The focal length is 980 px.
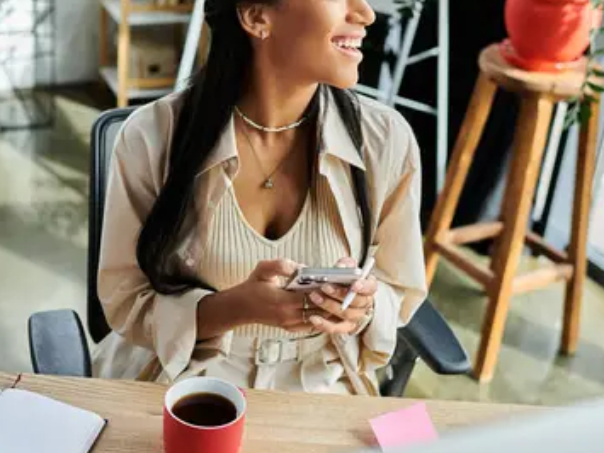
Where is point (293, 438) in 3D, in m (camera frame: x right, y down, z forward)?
(-0.01, 0.25, 1.18)

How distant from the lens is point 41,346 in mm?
1345

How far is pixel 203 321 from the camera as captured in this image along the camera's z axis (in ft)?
4.61

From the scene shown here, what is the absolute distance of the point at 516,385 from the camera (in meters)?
2.62

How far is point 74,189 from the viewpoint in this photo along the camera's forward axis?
3382 mm

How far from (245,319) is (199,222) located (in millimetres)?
183

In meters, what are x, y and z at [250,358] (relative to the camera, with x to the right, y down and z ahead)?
(-0.08, 0.20, 1.48)

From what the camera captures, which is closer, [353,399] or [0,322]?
[353,399]

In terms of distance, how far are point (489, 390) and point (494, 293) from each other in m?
0.26

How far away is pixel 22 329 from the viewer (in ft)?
8.57

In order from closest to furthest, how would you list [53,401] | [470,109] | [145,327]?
[53,401]
[145,327]
[470,109]

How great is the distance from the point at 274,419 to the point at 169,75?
9.40 ft

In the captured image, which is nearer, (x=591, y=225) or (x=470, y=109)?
(x=470, y=109)

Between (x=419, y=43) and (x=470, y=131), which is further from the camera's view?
(x=419, y=43)

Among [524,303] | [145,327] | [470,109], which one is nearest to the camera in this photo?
[145,327]

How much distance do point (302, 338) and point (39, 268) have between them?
5.33 feet

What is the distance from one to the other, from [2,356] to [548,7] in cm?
159

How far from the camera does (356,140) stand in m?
1.51

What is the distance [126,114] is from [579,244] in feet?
5.02

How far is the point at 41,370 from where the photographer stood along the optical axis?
1.31 meters

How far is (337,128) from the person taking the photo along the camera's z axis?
4.92 feet

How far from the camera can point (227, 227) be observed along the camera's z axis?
1454 millimetres

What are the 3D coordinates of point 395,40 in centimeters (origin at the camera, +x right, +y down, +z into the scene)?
(31, -63, 332)
